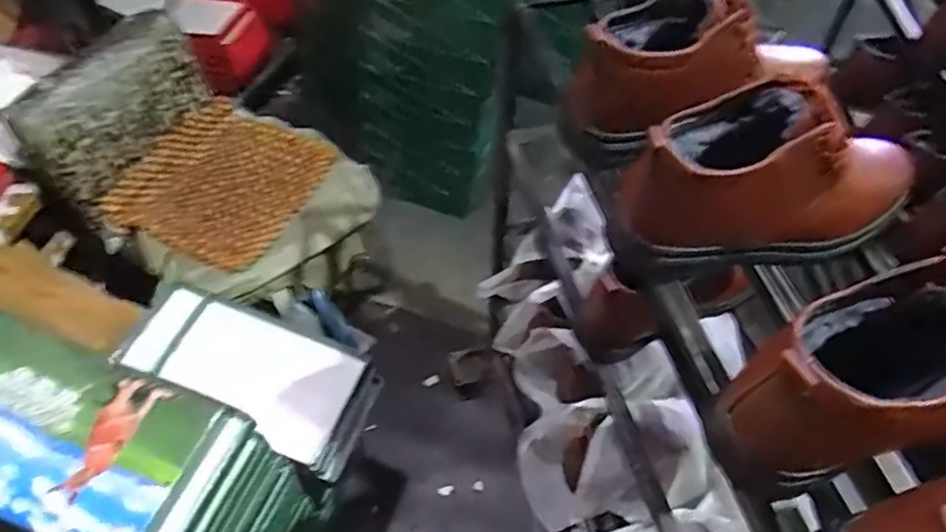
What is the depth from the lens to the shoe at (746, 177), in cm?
53.6
